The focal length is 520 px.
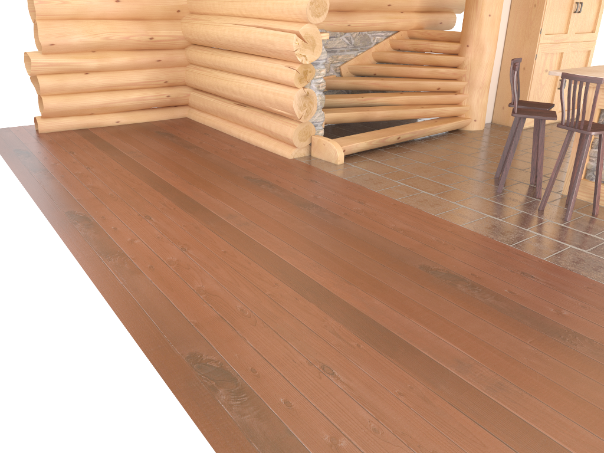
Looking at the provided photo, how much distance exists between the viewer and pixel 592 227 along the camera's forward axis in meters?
4.81

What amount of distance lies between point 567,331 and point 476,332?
577mm

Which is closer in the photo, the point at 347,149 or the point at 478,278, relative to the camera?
the point at 478,278

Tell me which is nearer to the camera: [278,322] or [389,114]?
[278,322]

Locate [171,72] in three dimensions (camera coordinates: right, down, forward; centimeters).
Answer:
(-213, -252, 856)

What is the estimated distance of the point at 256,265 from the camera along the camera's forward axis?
4017 millimetres

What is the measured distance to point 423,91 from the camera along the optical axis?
8.37 meters

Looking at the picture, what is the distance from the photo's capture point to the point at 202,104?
851 centimetres

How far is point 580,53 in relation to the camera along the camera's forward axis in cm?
890

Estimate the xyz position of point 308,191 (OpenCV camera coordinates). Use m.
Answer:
(0.07, -0.37, 5.57)

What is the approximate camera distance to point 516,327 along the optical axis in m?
3.31

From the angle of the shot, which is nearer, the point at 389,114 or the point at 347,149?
the point at 347,149

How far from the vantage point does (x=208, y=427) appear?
98.0 inches

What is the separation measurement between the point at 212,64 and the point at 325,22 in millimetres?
1813

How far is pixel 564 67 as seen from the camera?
867cm

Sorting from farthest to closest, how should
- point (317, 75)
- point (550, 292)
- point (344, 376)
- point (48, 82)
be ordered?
point (48, 82), point (317, 75), point (550, 292), point (344, 376)

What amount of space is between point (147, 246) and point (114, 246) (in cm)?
27

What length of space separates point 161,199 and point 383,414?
347 centimetres

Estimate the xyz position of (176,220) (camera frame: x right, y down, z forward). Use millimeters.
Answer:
(-1150, -57, 4798)

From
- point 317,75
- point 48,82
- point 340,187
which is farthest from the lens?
point 48,82

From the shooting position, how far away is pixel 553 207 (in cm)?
528

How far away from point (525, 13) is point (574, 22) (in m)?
0.99

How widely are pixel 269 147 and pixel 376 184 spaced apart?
1846 mm
